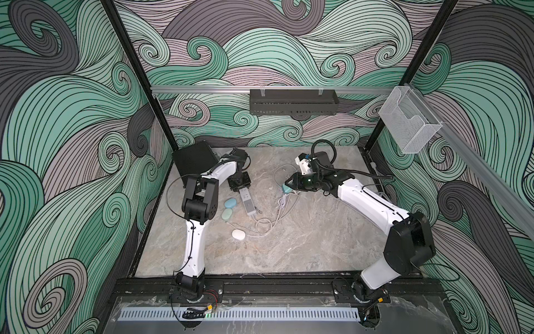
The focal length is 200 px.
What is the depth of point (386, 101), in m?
0.94
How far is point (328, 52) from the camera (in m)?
0.86
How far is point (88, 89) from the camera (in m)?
0.65
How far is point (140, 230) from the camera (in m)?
0.93
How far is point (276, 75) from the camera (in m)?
0.93
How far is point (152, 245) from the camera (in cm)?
86.7
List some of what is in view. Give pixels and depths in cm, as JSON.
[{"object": "black base rail", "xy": [226, 288], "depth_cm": 76.4}, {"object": "white earbud case", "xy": [238, 234], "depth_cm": 87.8}, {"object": "white slotted cable duct", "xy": [126, 315], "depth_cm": 70.7}]
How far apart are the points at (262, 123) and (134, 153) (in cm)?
64.7
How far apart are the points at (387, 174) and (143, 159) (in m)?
1.25
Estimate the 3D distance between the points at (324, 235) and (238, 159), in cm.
50.7
